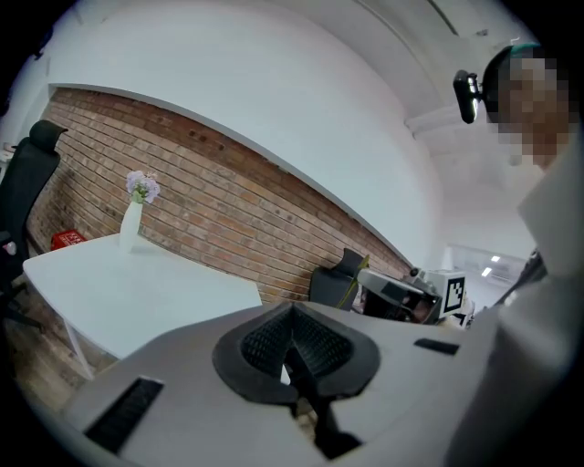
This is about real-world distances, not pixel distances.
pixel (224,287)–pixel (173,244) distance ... 37.1 cm
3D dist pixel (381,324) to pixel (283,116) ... 86.6 cm
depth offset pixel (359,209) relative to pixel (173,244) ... 27.7 cm
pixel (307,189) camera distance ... 86.1 cm
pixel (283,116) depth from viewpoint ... 60.1 cm
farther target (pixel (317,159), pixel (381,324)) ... pixel (317,159)
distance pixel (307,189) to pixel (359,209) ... 39.1 cm
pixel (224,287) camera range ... 60.1 cm
